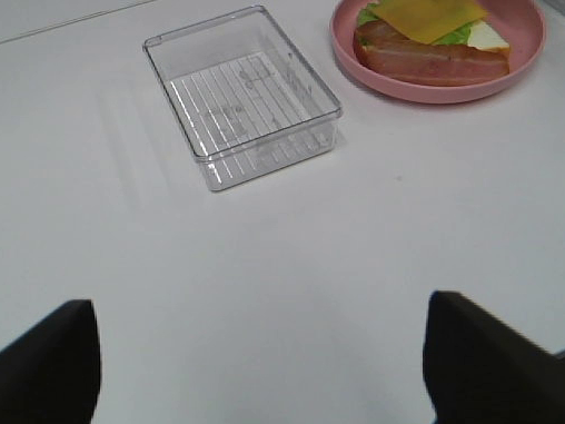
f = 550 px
i need the depth for the spot at (527,35)
Reply in plain English.
About 55.4 cm.

Give me the range from the camera to the spot at (536,102). Reply in plain English.
About 52.0 cm.

Are the camera and the spot at (484,116) separated by more than 100 cm? (yes/no)
No

I need to know which is nearer the camera, the spot at (495,108) or the spot at (130,270). Reply in plain English.
The spot at (130,270) is in front.

Tell me the distance between the camera and the spot at (188,121). Reply in plain English.
Estimated at 53.5 cm.

Range to the spot at (338,235)? Reply in plain English.
43.9 cm, roughly.

How far is the spot at (536,102) away from the spot at (527,35)? Reply in plain English.
Just about 8.2 cm.

